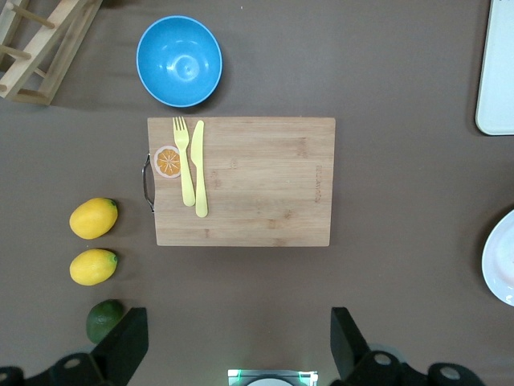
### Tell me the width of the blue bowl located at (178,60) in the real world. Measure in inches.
That'd be about 5.3 in.

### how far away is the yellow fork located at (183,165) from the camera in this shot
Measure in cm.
Roughly 54.8 cm from the viewpoint.

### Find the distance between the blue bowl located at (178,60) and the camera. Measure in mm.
519 mm or so.

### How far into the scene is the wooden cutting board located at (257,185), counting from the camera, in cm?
It's about 56.3 cm away.

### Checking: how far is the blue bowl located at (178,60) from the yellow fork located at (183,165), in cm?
Best guess: 17.5 cm.

